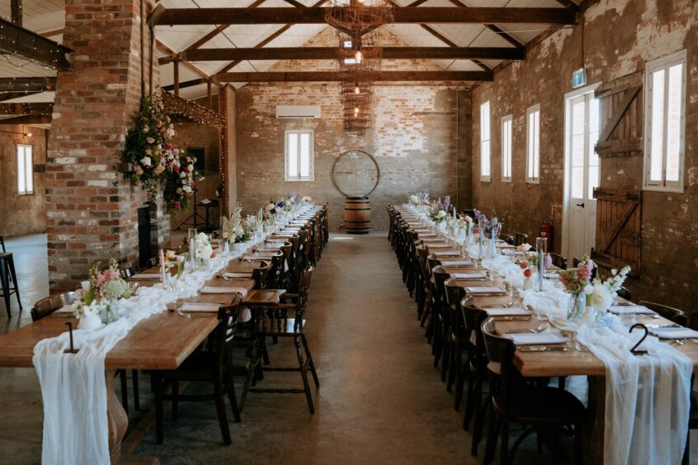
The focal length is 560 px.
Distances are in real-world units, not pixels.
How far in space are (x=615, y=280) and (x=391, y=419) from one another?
1.65 m

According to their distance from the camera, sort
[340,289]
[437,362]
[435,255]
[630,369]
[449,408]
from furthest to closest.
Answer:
[340,289]
[435,255]
[437,362]
[449,408]
[630,369]

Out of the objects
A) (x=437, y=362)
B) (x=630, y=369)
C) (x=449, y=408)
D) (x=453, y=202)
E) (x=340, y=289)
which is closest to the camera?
(x=630, y=369)

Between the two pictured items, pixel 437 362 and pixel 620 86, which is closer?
pixel 437 362

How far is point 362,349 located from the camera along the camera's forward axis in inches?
204

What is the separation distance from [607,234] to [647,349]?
16.1 ft

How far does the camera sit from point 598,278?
317 centimetres

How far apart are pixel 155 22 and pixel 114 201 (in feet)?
8.23

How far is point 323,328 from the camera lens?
5.86 metres

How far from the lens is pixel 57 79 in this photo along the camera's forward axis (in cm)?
614

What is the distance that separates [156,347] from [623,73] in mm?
6399

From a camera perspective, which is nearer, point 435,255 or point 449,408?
point 449,408

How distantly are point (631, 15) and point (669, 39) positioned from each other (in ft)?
3.32

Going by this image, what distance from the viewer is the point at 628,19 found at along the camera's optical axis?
6.67 metres

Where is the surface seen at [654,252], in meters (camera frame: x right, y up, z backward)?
(3.34, -0.21, -6.10)

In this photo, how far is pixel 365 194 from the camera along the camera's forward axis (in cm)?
1558

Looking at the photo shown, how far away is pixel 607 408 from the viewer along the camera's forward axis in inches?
101

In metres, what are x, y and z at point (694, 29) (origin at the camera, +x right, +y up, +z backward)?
(3.33, 1.96, -5.32)

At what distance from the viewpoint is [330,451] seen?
3285 millimetres

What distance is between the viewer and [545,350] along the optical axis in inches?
108

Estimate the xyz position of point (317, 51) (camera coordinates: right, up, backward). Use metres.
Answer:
(-0.62, 3.58, -10.93)

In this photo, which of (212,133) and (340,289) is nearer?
(340,289)

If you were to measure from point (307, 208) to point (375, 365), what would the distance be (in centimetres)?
796
